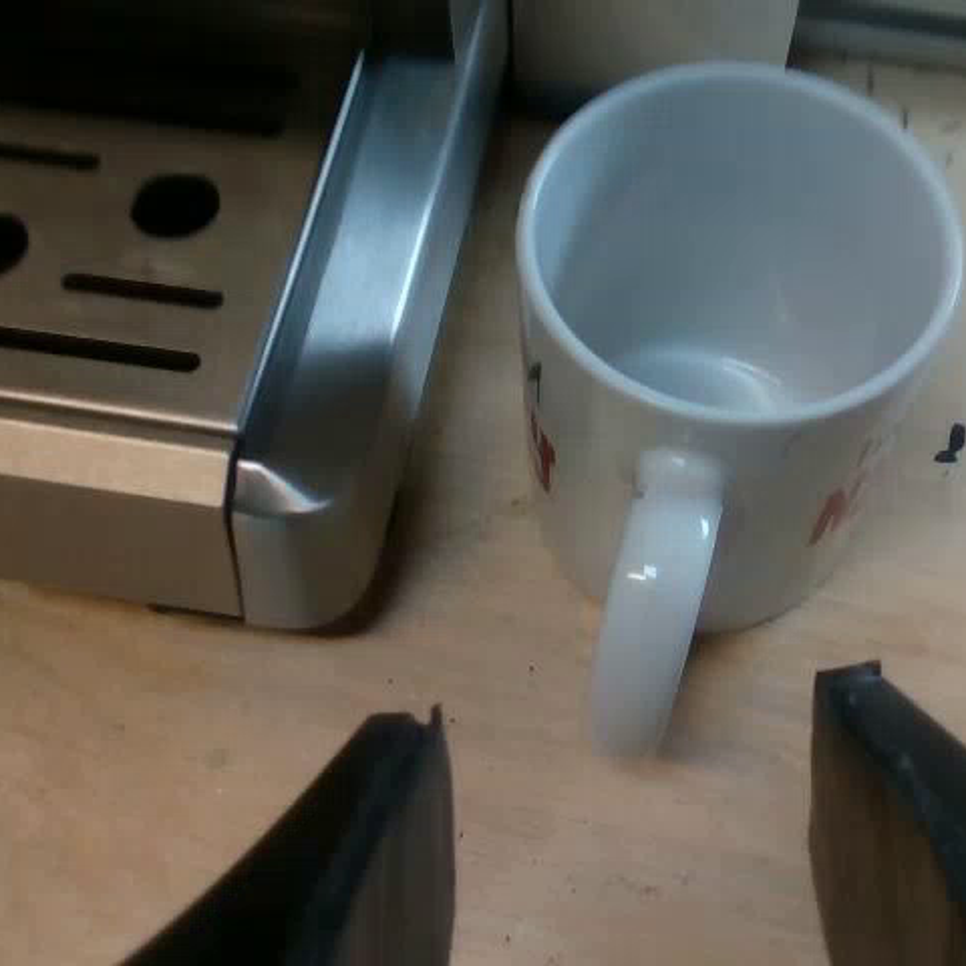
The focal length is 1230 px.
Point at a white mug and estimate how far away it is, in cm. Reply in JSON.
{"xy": [737, 323], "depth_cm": 30.4}
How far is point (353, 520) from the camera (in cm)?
25.6
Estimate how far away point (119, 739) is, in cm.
27.5
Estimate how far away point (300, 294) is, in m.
0.262
